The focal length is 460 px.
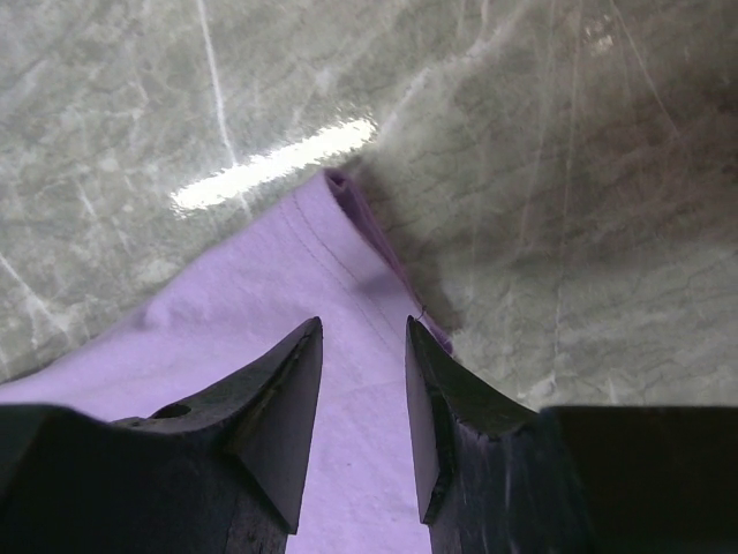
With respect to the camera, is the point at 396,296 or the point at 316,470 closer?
the point at 396,296

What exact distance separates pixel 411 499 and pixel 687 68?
205 mm

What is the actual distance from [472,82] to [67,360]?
0.740ft

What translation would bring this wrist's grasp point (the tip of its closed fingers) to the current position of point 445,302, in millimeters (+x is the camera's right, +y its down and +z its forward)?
(32, -7, 29)

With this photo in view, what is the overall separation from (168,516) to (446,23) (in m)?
0.149

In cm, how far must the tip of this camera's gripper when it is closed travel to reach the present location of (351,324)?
3.2

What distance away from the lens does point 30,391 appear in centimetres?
23.8

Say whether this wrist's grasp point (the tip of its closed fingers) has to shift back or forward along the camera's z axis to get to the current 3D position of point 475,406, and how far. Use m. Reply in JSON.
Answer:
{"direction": "back", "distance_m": 0.070}

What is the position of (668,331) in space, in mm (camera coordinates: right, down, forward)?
(106, 21, 164)

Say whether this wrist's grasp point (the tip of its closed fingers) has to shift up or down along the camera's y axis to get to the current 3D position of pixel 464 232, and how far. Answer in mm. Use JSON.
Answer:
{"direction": "up", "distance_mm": 34}

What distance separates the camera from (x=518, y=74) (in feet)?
0.474

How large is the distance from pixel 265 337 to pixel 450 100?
117 mm

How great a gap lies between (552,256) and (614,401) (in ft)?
0.217

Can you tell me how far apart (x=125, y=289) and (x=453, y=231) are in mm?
153

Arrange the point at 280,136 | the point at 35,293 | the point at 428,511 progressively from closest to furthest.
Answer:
the point at 428,511
the point at 280,136
the point at 35,293

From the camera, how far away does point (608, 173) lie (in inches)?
5.89

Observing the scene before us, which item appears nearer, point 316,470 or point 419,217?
point 419,217

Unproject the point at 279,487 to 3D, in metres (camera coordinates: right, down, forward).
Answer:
(-0.020, 0.044, 0.093)

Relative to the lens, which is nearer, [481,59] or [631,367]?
[481,59]

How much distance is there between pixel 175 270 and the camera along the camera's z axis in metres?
0.199

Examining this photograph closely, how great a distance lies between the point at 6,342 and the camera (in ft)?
0.783

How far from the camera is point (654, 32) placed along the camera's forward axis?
0.437 ft

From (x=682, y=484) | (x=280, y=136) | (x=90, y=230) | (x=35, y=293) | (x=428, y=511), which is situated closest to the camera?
(x=682, y=484)

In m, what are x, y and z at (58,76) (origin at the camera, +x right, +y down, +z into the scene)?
(-0.127, -0.078, 0.178)

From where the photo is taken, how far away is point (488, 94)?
0.148 m

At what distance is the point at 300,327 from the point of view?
0.139m

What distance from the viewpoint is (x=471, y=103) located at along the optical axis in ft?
0.494
